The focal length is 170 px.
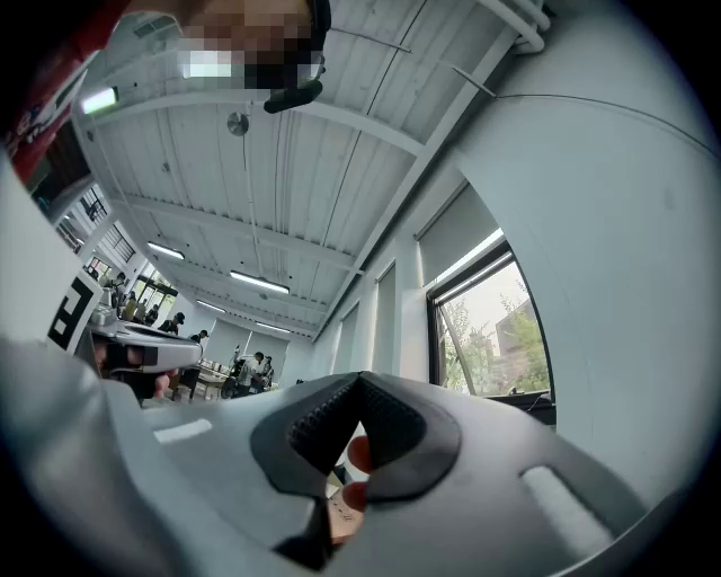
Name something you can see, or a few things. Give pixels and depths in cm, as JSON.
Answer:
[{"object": "screen", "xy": [457, 240], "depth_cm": 106.3}]

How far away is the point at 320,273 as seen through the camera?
2893mm

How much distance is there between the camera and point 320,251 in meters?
2.33

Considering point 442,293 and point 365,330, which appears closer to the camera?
point 442,293

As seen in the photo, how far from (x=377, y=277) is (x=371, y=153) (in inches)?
57.73

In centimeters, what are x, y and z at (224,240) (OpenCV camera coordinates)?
(-224.8, -81.7, 238.5)

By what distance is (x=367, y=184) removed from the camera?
1542 millimetres

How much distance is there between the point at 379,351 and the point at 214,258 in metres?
3.55

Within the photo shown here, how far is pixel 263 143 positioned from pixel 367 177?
1089 millimetres

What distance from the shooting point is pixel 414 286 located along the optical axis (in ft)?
4.21

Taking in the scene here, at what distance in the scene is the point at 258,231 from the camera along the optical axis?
2.11 meters

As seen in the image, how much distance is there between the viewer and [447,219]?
4.021 feet

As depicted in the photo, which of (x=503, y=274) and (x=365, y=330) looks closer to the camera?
(x=503, y=274)

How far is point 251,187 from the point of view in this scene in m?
1.64

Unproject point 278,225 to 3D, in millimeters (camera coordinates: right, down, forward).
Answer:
(-1085, -861, 2125)

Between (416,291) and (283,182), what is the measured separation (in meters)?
1.74

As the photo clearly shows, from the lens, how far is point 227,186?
1612 mm

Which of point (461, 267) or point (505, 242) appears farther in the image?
point (461, 267)
